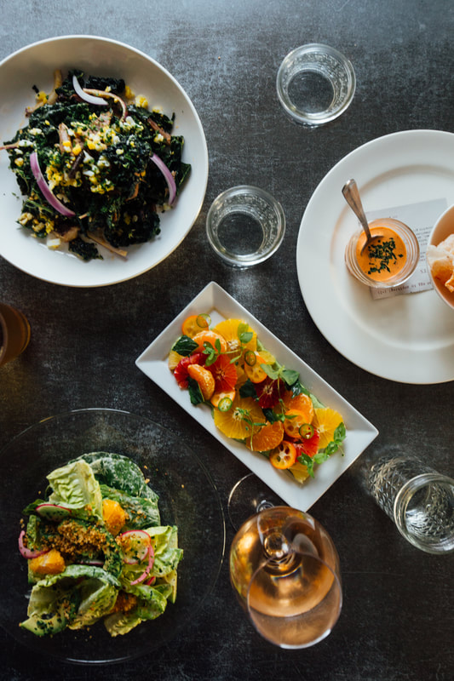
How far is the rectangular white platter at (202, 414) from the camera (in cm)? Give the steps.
Opposite edges: (173, 320), (342, 474)
Actual size ≈ 25.8 cm
Size in pixels = sqrt((342 - 173)^2 + (474 - 320)^2) = 229 px
Focal length ≈ 870 px
Distance from the camera = focal length * actual size / size in pixels = 870 * 25.8 / 229 = 98.0 cm
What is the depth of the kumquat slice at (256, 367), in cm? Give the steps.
Opposite edges: (256, 351), (256, 383)
Actual size ≈ 3.5 cm
Size in pixels = 383 - 351 = 32 px
Distance from the camera = focal length * actual size / size in pixels = 870 * 3.5 / 32 = 95.2 cm
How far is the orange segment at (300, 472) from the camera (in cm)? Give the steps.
Opposite edges: (293, 464), (306, 479)
Actual size ≈ 2.2 cm
Size in pixels = sqrt((306 - 293)^2 + (479 - 464)^2) = 20 px
Distance from the camera = focal length * actual size / size in pixels = 870 * 2.2 / 20 = 95.7 cm
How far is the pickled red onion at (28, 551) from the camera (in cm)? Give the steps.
Opposite edges: (20, 532), (45, 553)
Actual size ≈ 3.5 cm
Size in pixels = sqrt((45 - 20)^2 + (553 - 532)^2) = 33 px
Distance from the camera = focal length * actual size / size in pixels = 870 * 3.5 / 33 = 92.3 cm
